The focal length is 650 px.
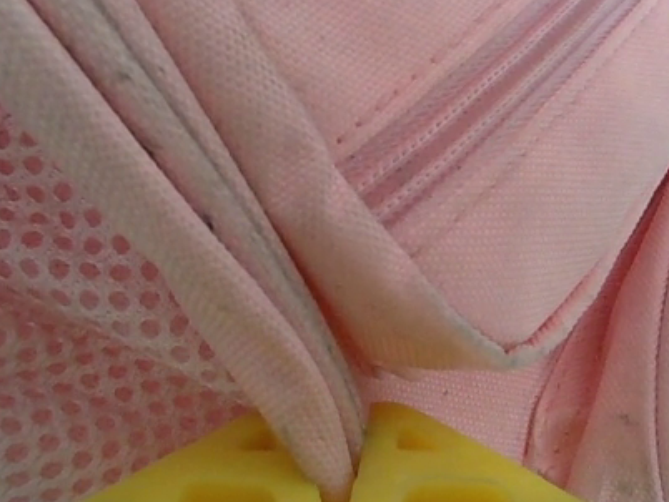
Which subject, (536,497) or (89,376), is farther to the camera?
(89,376)

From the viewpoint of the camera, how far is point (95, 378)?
89mm

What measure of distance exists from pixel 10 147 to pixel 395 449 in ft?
0.20

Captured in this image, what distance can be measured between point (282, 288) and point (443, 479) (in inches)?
1.10

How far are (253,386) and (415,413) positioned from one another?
0.084 ft

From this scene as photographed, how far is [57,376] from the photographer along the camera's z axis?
0.09 meters

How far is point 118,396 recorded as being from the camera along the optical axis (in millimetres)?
90

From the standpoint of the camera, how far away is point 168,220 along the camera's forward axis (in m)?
0.07

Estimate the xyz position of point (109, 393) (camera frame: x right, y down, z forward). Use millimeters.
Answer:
(-31, 20, 89)

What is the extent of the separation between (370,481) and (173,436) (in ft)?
0.11

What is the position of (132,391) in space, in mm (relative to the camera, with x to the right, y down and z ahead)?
(-28, 20, 90)

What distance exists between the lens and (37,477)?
0.09m

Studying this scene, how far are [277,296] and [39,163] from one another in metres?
0.03

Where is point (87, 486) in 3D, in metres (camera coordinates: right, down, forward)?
(-0.033, 0.032, 0.087)

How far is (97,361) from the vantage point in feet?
0.29

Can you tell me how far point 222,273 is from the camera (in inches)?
2.71

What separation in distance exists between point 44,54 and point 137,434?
0.176 feet

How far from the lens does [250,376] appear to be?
2.85 inches

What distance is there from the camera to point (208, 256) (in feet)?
0.22
